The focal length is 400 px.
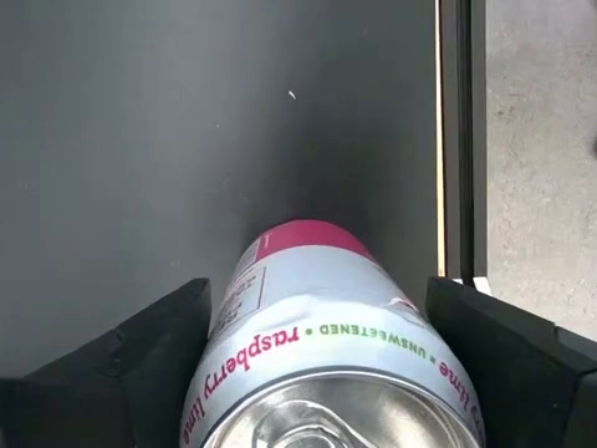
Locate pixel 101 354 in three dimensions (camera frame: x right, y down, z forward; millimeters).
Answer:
(-32, 21, 63)

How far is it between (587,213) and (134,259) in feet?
3.92

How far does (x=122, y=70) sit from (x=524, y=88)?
107.2cm

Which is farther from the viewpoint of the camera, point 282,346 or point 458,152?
point 458,152

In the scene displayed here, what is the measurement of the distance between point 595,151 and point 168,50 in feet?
3.86

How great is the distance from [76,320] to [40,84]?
11.4cm

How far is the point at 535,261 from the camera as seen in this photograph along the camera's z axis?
1075 millimetres

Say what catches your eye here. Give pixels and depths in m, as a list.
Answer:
- pink can (310, 336): 0.070 m

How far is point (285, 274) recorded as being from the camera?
0.10m

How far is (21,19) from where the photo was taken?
171 millimetres

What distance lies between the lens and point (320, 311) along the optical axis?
0.245ft

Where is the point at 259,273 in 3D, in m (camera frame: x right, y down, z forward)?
(-0.010, 0.013, 0.103)

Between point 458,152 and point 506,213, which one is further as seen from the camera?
point 506,213

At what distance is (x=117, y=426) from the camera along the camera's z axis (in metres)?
0.06

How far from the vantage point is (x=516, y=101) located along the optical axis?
1.01m

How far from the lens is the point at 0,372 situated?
199 mm

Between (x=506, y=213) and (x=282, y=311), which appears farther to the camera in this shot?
(x=506, y=213)

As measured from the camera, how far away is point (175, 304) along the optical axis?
8.5cm
